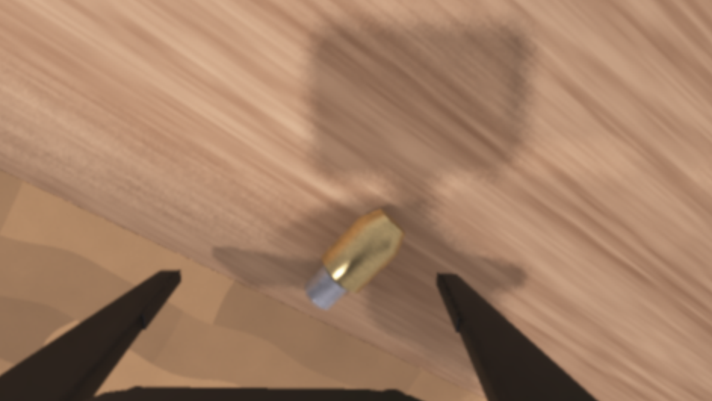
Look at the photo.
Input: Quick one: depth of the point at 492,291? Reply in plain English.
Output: 18.2 centimeters or so.
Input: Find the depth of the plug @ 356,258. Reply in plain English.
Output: About 14.9 centimeters from the camera.
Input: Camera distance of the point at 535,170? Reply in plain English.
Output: 16.8 centimeters or so.
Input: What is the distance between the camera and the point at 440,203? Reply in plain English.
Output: Somewhere near 16.7 centimeters.
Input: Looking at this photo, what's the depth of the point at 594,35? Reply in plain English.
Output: The point at 594,35 sits about 15.5 centimeters away.
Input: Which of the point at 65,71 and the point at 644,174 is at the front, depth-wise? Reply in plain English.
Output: The point at 65,71 is in front.
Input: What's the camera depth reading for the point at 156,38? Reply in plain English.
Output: It's roughly 13.7 centimeters from the lens.
